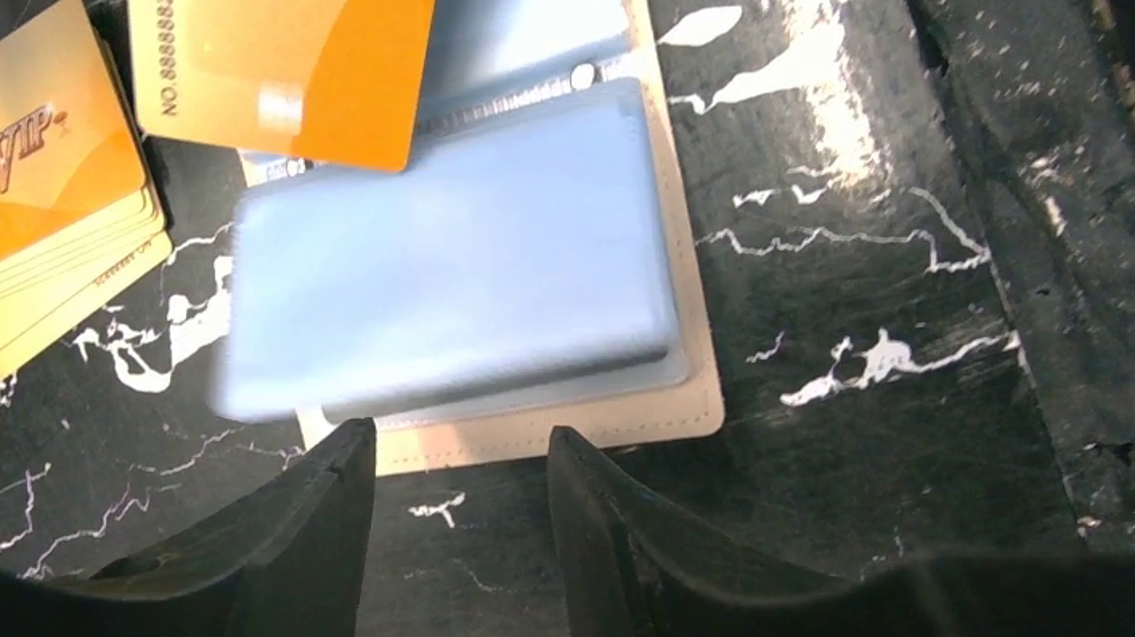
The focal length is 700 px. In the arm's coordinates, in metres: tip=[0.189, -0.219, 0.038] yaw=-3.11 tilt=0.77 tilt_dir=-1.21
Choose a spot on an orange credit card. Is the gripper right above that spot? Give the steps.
Orange credit card: pixel (275, 45)
Where the gripper would land: (484, 415)
Offset right in the image ≈ -0.030 m
Offset up in the image ≈ 0.077 m
Image right, in the arm's axes = (cos(yaw), sin(yaw)) = (cos(-3.11), sin(-3.11)) = (-1.000, -0.032)
Image up, in the arm's axes = (-sin(yaw), cos(yaw)) = (0.032, -1.000)
Move = offset right · image right + offset up · image up = -0.030 · (-1.000, -0.032) + 0.077 · (0.032, -1.000) = (0.032, -0.076) m
New position = tip + move = (0.189, -0.219) + (0.032, -0.076) = (0.221, -0.295) m
Length of the move = √(0.032² + (-0.076)²) = 0.082 m
Lined up (within 0.02 m)? 0.082 ≥ 0.02, so no
